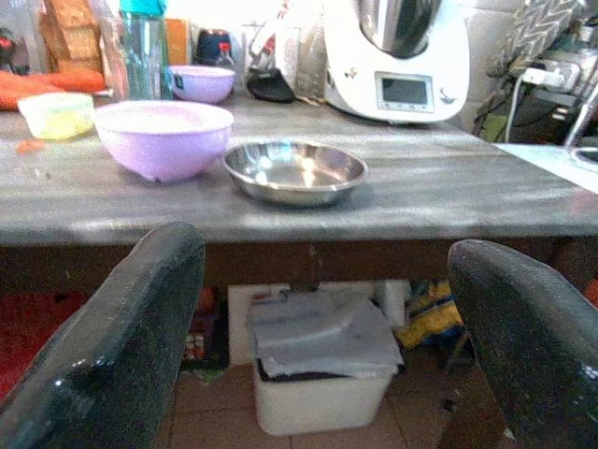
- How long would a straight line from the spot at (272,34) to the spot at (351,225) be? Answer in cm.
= 60.5
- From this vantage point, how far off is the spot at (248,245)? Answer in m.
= 0.339
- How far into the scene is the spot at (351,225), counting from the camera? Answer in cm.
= 35.5
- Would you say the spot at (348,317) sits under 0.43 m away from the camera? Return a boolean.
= False
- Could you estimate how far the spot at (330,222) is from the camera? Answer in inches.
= 13.9
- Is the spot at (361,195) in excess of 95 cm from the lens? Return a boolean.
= False
